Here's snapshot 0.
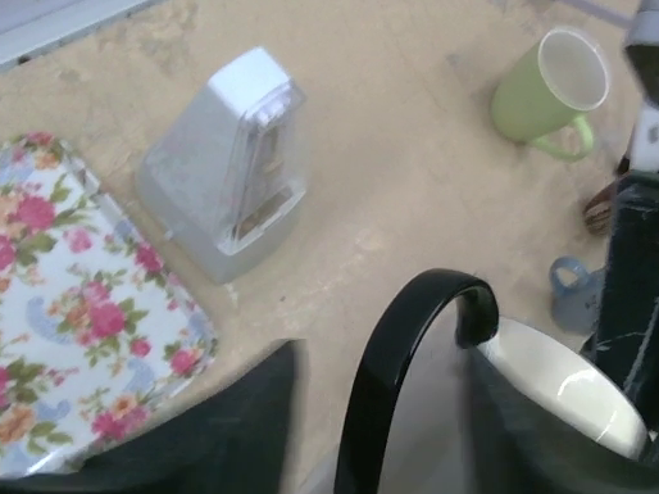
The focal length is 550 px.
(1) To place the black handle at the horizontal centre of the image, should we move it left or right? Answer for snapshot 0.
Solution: left
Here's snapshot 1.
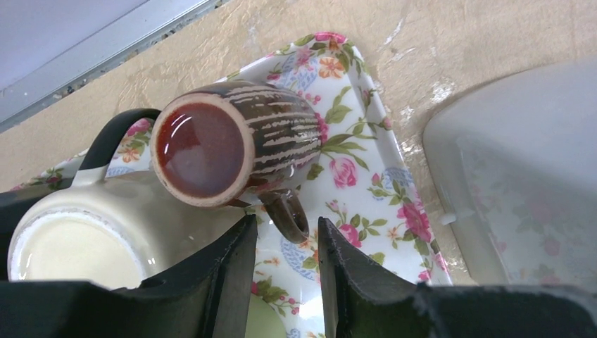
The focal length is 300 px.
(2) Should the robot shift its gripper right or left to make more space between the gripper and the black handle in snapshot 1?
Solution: right
